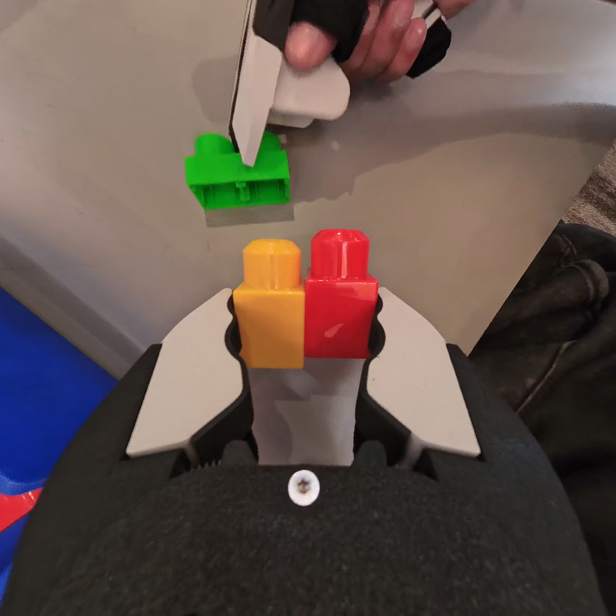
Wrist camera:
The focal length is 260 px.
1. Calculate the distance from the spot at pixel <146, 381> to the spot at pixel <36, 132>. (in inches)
approx. 9.4 in
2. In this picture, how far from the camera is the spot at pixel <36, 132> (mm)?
approx. 187 mm
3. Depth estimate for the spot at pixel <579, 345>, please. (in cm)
approx. 23.9 cm
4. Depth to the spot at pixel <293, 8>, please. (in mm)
approx. 119 mm
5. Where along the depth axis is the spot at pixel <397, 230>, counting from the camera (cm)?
approx. 19.7 cm
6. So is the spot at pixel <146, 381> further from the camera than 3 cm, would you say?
yes
